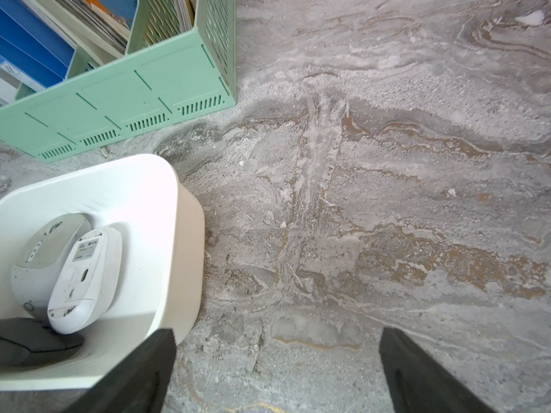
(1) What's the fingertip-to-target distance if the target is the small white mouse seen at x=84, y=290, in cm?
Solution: 22.0
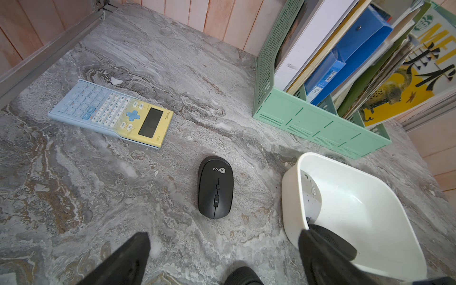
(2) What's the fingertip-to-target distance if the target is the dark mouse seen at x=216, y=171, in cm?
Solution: 16.0
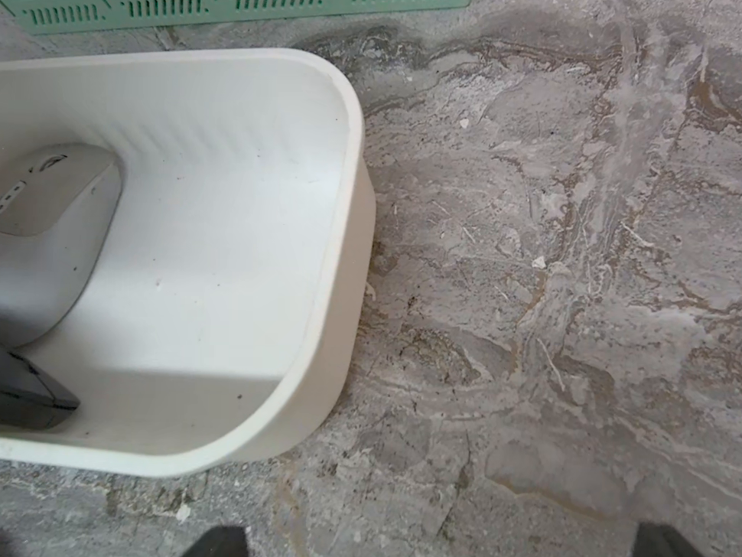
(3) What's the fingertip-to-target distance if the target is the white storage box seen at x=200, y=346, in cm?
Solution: 19.3
